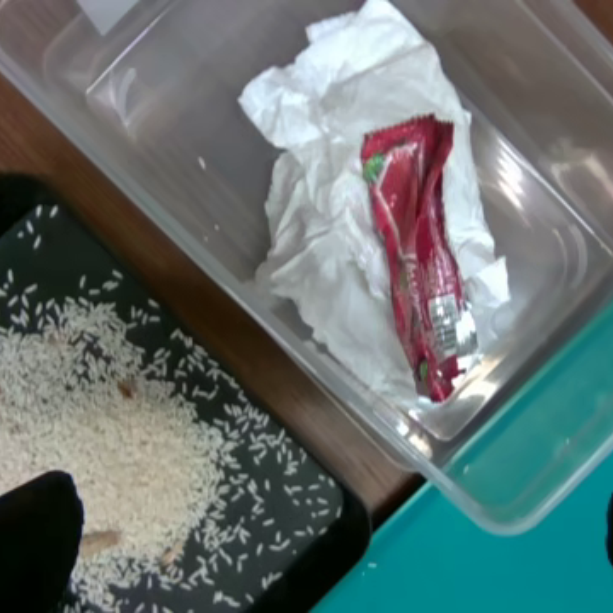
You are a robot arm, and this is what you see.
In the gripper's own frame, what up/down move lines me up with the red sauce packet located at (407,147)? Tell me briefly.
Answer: Move 2.4 centimeters up.
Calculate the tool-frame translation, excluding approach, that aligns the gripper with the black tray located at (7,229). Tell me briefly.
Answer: Shift 18.8 centimeters left and 2.2 centimeters down.
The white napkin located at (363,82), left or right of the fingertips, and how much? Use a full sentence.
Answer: The side offset from the fingertips to the white napkin works out to 0.8 centimeters right.
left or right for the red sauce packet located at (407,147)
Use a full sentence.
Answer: The side of the gripper that the red sauce packet is on is the right.
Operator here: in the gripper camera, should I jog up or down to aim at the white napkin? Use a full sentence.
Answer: Per the wrist feed, pointing the jaws at the white napkin needs a move up.
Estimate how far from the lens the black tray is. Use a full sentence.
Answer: From the viewpoint of this photo, the black tray is 30.4 centimeters away.
